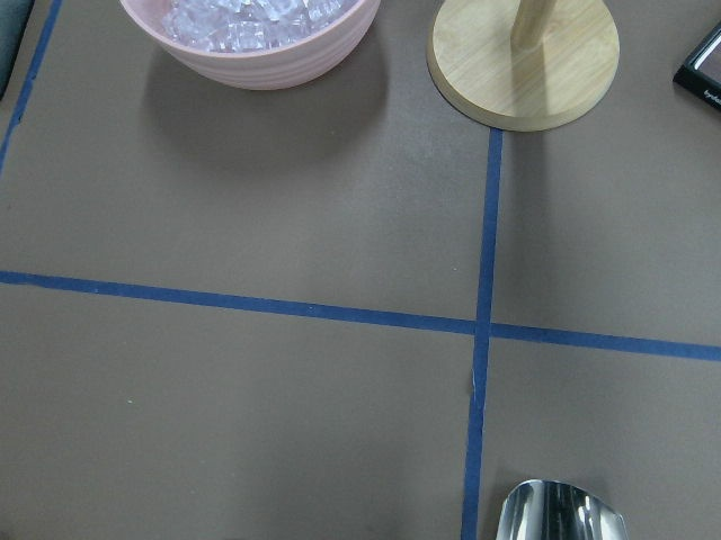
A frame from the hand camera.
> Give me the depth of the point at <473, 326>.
36.8 cm
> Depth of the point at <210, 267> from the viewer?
39.4 cm
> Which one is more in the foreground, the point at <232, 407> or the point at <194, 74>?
the point at <232, 407>
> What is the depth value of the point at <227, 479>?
35.2 cm
